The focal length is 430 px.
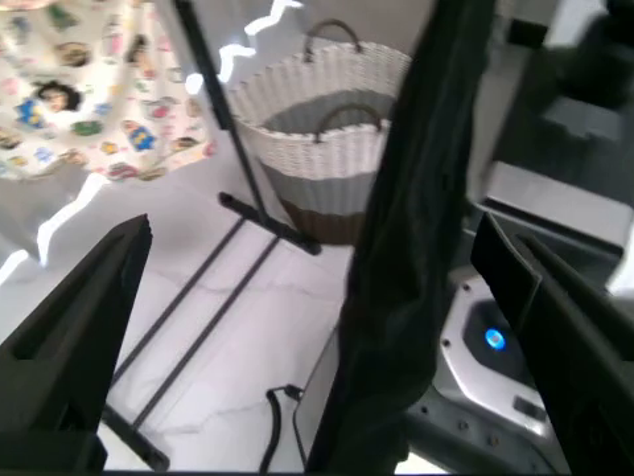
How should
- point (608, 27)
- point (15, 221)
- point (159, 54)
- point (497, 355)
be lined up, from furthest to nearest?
point (15, 221)
point (159, 54)
point (608, 27)
point (497, 355)

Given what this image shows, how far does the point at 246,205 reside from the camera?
1390 mm

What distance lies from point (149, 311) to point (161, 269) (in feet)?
0.47

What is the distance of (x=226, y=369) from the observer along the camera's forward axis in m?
1.15

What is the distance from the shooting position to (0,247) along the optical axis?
133.4 cm

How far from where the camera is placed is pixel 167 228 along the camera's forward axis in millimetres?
1399

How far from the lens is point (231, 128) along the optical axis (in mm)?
1006

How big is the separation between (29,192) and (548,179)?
1484 millimetres

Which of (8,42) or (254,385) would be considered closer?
(8,42)

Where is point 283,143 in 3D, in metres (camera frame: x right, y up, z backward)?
(-0.076, 0.211, -0.958)

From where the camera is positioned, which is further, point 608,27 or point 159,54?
point 159,54

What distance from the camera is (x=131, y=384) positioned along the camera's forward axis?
1136 millimetres

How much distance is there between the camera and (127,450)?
104.7cm

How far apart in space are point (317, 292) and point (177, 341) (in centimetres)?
42.8

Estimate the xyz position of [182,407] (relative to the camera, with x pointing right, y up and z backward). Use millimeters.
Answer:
(-356, -453, -1104)

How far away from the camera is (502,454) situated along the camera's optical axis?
37.0 cm

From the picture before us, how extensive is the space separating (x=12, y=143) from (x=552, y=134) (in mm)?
782

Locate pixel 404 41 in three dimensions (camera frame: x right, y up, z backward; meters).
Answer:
(0.341, 0.766, -1.700)

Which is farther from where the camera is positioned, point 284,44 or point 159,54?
point 284,44

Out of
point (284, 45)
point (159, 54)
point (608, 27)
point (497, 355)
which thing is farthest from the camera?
point (284, 45)

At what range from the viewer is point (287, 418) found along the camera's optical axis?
1069 millimetres

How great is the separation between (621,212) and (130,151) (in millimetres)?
690

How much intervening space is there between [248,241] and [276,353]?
372 mm
